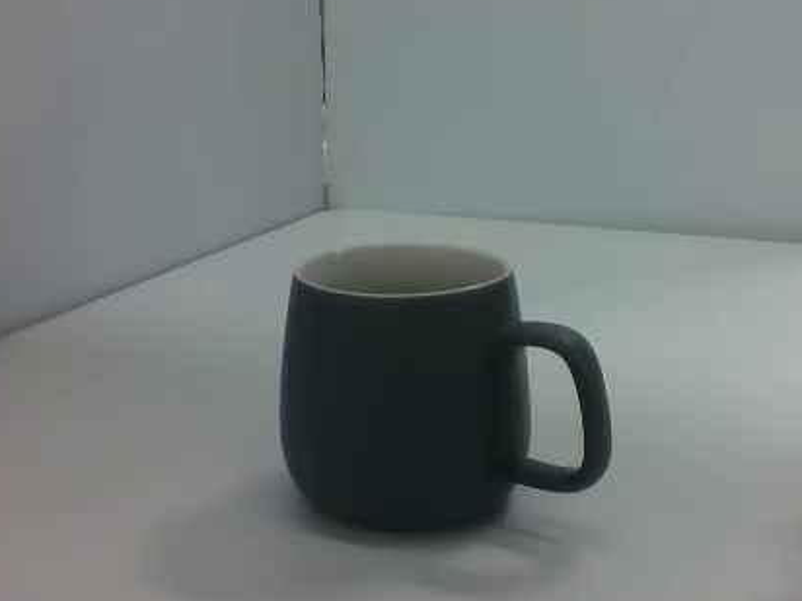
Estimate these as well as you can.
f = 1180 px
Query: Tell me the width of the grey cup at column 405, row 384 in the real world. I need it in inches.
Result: 4.3 in, roughly.
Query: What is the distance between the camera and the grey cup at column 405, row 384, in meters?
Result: 0.382 m.
